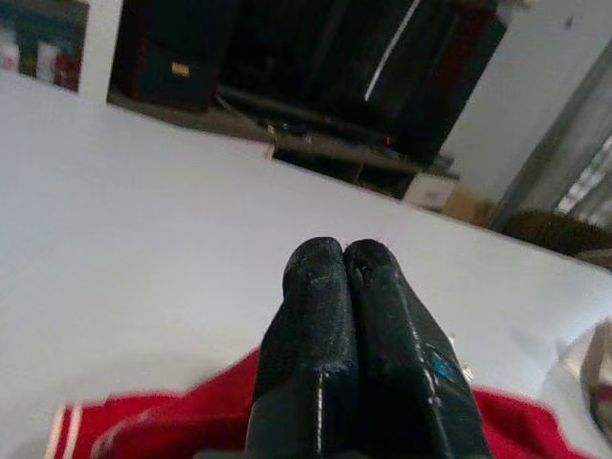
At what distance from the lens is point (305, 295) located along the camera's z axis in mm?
68

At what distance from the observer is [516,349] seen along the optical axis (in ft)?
1.310

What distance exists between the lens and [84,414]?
0.154 meters

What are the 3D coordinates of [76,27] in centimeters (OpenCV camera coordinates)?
(-52.1, -45.1, 86.9)

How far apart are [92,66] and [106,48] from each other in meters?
0.054

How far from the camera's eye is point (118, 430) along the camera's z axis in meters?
0.124

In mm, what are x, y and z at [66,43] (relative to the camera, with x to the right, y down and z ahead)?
(-561, -427, 894)

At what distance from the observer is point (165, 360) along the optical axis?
0.706 ft

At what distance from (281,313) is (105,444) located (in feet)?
0.323

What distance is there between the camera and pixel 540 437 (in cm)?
19.7

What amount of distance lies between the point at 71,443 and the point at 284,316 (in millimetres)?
130

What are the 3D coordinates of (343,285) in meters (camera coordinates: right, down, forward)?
(0.007, 0.011, 0.075)

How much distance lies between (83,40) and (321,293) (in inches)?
41.54

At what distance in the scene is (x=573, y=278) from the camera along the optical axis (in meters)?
0.774

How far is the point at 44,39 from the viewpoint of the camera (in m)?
0.880

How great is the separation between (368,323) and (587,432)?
1.203ft

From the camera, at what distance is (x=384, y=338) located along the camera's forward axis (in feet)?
0.208
